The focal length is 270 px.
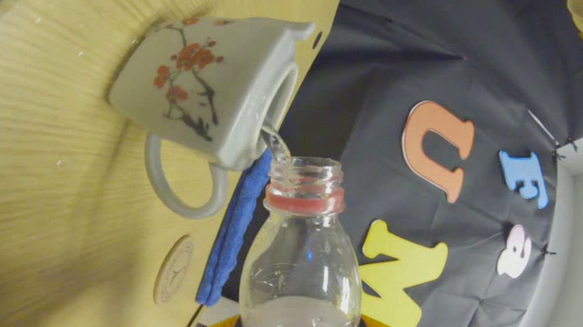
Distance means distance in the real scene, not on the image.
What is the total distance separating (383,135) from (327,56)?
35.0cm

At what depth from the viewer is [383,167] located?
74.4 cm

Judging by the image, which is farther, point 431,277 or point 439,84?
point 439,84

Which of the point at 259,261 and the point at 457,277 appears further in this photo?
the point at 457,277

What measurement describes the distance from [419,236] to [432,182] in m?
0.208

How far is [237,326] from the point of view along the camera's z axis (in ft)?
0.360

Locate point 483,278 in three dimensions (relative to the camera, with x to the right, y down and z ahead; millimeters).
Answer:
(735, 466, 720)

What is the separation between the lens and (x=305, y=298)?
3.56 inches

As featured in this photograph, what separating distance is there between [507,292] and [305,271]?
4.091 feet

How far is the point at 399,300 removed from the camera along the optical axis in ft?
2.105

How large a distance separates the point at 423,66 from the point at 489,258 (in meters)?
0.870

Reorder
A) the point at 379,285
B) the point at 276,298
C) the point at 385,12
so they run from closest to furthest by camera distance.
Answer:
the point at 276,298 → the point at 379,285 → the point at 385,12

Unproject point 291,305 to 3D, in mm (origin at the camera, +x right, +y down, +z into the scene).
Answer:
(-1, 63, 90)

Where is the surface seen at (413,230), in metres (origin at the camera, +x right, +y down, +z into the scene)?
(0.367, 0.221, 0.714)

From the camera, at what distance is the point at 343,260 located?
0.099 m

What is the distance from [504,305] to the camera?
2.294ft

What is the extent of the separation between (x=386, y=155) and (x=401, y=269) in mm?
389

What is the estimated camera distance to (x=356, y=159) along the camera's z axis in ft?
2.406

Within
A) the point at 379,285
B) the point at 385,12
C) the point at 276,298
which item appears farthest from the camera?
the point at 385,12

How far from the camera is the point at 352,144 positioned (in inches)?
29.25

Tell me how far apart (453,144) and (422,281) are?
54.9 centimetres

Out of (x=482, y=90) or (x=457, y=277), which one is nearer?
(x=457, y=277)

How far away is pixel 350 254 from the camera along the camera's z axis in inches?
4.08
